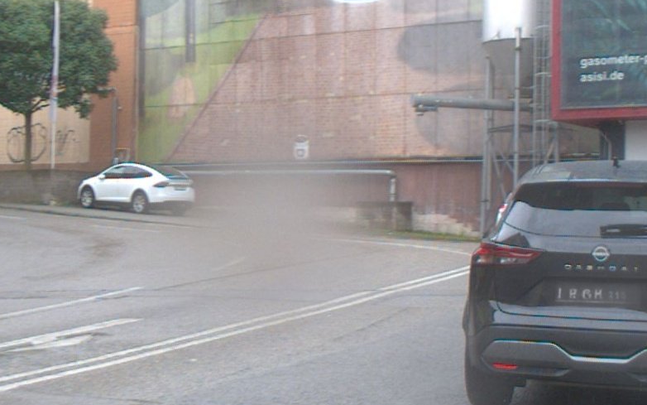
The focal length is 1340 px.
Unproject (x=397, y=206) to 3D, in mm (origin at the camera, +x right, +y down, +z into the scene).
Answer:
(2586, 134, 47704)

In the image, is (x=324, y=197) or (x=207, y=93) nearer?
(x=324, y=197)

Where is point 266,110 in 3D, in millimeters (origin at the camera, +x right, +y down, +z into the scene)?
(-2239, -3439, 52442)

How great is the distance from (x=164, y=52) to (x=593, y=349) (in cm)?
4833

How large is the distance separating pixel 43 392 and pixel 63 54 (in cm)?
4194

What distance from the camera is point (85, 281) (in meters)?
18.7

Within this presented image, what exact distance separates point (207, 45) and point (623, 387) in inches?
1851

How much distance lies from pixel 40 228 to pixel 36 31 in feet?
60.0

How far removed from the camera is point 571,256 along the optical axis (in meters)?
7.97

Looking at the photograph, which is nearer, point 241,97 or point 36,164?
point 241,97

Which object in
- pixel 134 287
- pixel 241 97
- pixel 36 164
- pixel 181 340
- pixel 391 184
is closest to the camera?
pixel 181 340

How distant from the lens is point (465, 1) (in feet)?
158

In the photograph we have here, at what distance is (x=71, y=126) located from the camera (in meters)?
57.2

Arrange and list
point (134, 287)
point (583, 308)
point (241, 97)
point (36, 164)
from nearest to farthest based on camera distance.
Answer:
point (583, 308)
point (134, 287)
point (241, 97)
point (36, 164)

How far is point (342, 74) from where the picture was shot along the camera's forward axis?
50.6 meters

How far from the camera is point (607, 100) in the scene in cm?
3635

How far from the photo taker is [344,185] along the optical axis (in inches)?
1978

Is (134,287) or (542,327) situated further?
(134,287)

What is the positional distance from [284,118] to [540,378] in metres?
44.3

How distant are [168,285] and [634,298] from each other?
10724mm

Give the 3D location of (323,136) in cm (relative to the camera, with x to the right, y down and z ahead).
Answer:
(1, -241, 5106)

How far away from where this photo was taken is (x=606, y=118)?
37414mm

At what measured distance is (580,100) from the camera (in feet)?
120
